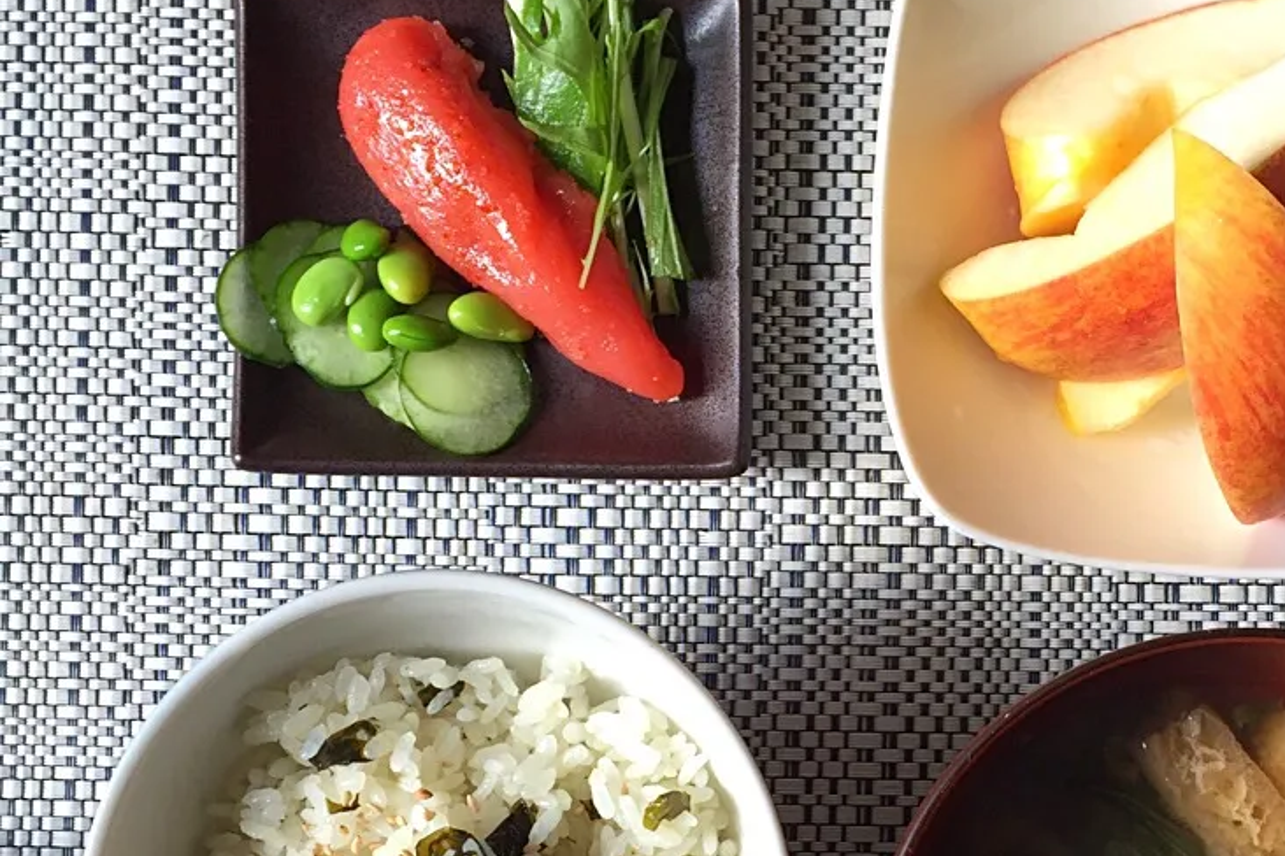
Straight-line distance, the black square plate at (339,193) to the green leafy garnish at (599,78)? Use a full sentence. The segment joining the black square plate at (339,193) and the green leafy garnish at (599,78) has a length of 5.3 cm.
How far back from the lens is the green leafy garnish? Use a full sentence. The camera is separated from the green leafy garnish by 44.1 cm.
